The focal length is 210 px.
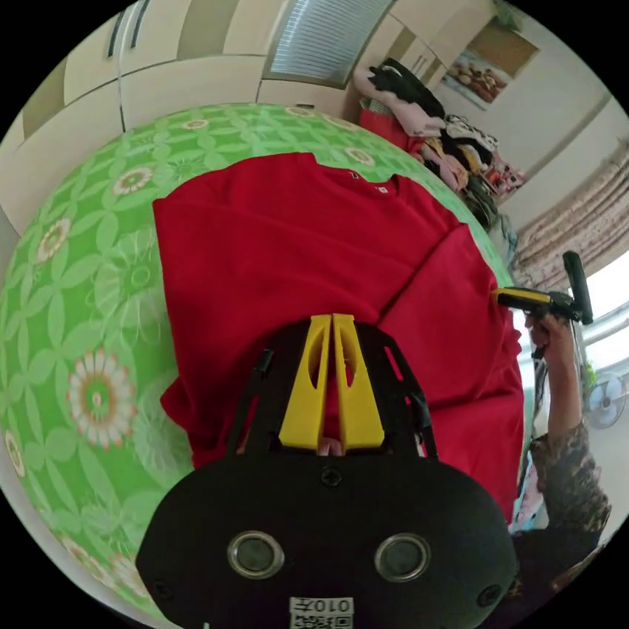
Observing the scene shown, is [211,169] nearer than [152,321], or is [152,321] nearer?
[152,321]

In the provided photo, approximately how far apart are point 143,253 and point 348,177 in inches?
12.18

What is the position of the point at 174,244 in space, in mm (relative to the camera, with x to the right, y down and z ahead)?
(-141, -71, 174)

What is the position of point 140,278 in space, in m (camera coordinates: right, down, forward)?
(-0.175, -0.037, 0.163)

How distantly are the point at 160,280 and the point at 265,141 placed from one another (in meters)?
0.329

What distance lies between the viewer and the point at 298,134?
0.352 metres

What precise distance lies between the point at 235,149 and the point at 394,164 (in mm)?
405

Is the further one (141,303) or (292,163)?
(292,163)

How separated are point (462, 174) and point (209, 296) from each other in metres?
1.745

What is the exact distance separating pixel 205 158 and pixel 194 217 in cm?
15.8

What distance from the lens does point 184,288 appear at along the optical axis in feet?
0.534

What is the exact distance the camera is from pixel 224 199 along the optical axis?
21.2 centimetres

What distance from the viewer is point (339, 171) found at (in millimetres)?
294

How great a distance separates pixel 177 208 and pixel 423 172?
68.2 cm

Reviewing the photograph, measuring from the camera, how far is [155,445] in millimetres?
122

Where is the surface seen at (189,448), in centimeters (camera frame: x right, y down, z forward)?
(-10.5, 11.0, 13.2)

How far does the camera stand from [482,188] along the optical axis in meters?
1.187

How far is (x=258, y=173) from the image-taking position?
0.801 feet

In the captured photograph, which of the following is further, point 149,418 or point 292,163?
point 292,163

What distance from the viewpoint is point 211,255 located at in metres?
0.181

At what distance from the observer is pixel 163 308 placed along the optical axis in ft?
0.537
